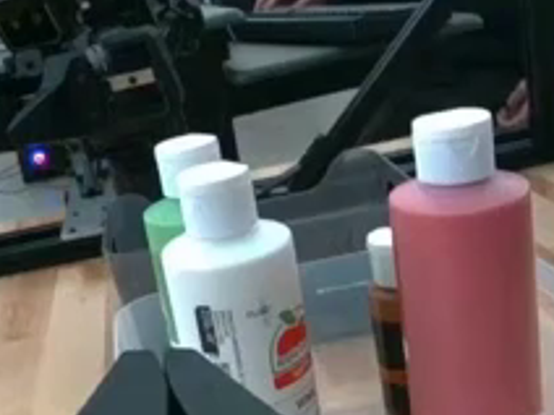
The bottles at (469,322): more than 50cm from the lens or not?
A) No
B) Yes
A) No
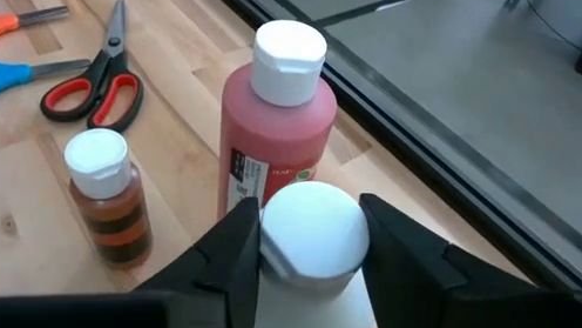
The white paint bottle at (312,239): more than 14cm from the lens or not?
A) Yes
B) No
B) No
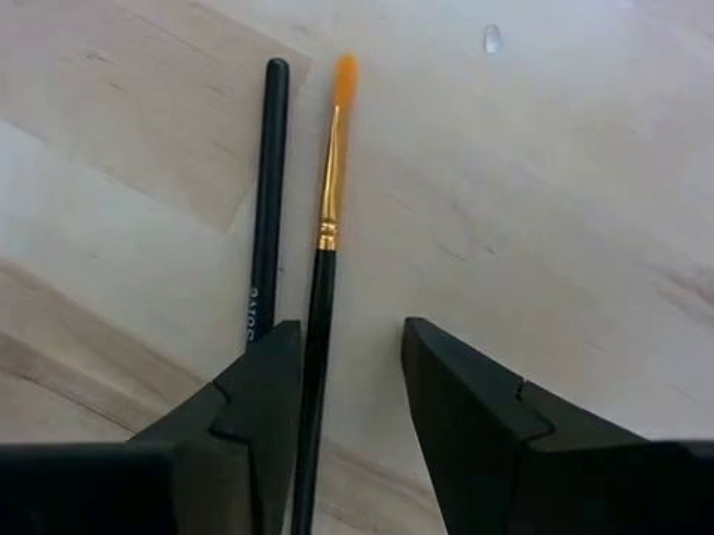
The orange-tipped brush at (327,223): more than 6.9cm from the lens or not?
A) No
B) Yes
B) Yes
